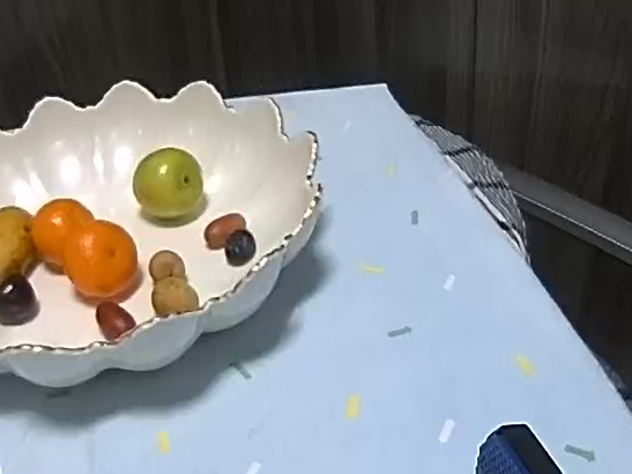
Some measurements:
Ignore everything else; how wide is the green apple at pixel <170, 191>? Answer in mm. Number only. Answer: 47
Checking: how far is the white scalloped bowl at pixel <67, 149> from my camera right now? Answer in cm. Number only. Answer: 53.5
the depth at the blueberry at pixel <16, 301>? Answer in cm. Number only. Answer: 41.6
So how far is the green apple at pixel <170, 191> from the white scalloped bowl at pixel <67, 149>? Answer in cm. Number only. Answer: 11.3
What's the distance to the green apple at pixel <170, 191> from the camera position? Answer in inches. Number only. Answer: 18.6
